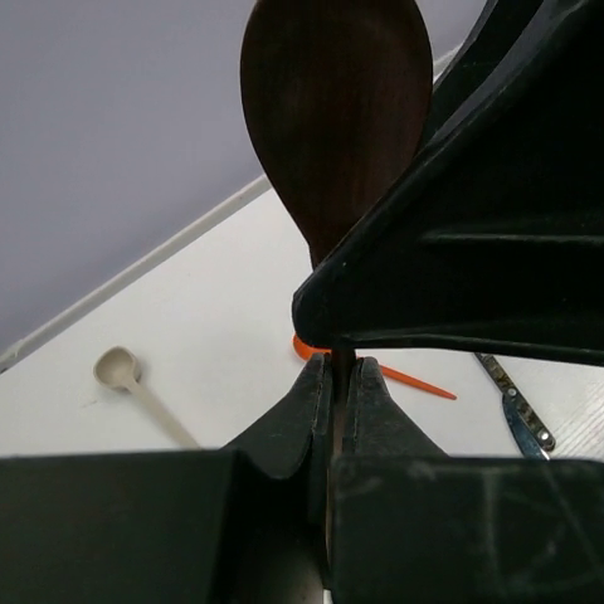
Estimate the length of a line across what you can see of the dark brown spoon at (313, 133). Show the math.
True size ≈ 3.5 cm
Endpoints: (249, 133), (420, 133)
Apparent size = 420 - 249 = 171 px
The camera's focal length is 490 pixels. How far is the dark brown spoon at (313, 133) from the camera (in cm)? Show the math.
Distance = focal length · true size / apparent size = 490 · 3.5 / 171 = 10.0 cm
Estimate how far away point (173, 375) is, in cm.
54.5
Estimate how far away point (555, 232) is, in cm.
8.7
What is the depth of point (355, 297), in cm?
10.3
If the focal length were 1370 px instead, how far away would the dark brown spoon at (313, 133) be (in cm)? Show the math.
Distance = focal length · true size / apparent size = 1370 · 3.5 / 171 = 28.0 cm
